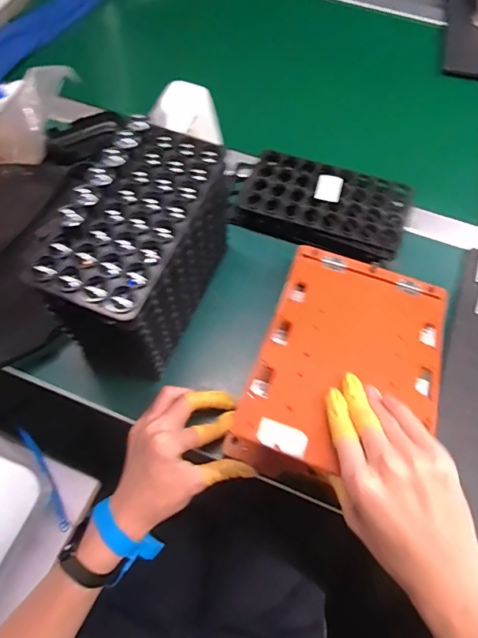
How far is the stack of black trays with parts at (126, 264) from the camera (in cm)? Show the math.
Edges: (204, 140), (92, 359)
Real span: about 24.8 cm
Span in pixels = sqrt((204 - 92)^2 + (359 - 140)^2) = 246 px
Focal length: about 440 px
Depth = focal length * real span / span in pixels = 440 * 24.8 / 246 = 44.4 cm
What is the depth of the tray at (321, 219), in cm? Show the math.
Edges: (241, 185), (404, 229)
Real span: about 21.1 cm
Span in pixels = sqrt((404 - 241)^2 + (229 - 185)^2) = 169 px
Depth = focal length * real span / span in pixels = 440 * 21.1 / 169 = 54.9 cm
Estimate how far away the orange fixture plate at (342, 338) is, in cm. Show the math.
Edges: (347, 258), (274, 477)
Real span: about 21.6 cm
Span in pixels = sqrt((347 - 274)^2 + (477 - 258)^2) = 231 px
Depth = focal length * real span / span in pixels = 440 * 21.6 / 231 = 41.1 cm
